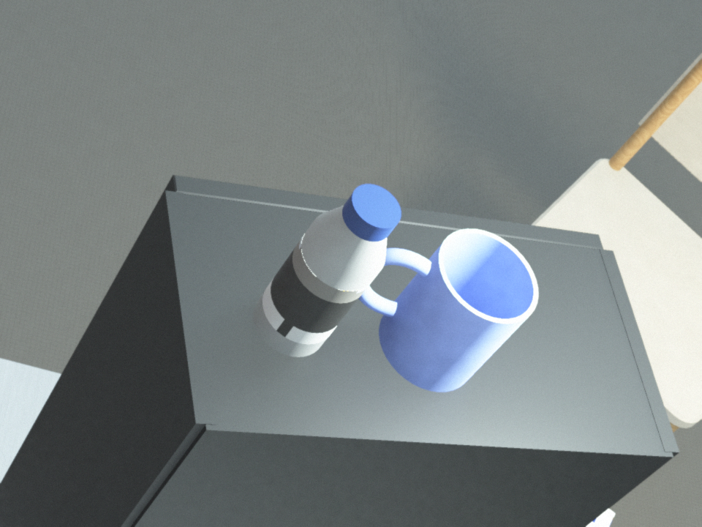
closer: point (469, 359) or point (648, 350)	point (469, 359)
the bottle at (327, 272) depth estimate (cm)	81.5
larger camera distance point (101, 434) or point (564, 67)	point (564, 67)
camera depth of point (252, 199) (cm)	93.4
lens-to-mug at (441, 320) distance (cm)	86.2
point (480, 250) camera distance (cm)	90.0
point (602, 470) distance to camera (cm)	96.4
